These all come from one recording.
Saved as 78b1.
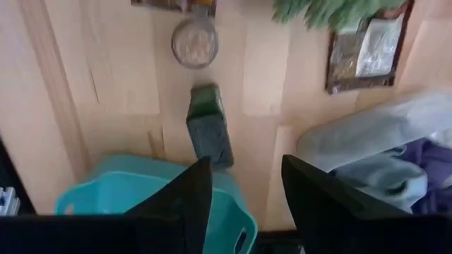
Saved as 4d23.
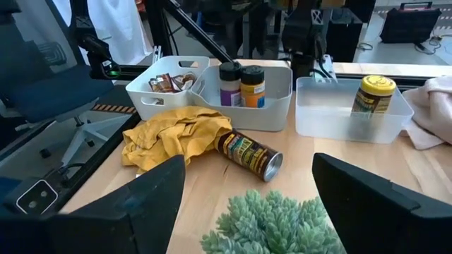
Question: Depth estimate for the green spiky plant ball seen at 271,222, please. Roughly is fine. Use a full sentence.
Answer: The distance between the lens and the green spiky plant ball seen at 271,222 is 16 cm.

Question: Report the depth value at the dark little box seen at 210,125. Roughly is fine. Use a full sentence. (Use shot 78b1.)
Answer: From the lens, the dark little box seen at 210,125 is about 19 cm away.

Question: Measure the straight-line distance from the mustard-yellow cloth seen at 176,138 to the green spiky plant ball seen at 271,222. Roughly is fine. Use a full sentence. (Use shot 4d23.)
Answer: From the mustard-yellow cloth seen at 176,138 to the green spiky plant ball seen at 271,222 it is 25 cm.

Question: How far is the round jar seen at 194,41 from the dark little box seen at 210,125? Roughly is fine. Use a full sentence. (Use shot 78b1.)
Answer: From the round jar seen at 194,41 to the dark little box seen at 210,125 it is 7 cm.

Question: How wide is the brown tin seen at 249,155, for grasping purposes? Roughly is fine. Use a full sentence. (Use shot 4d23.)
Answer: Measured across, the brown tin seen at 249,155 comes to 4 cm.

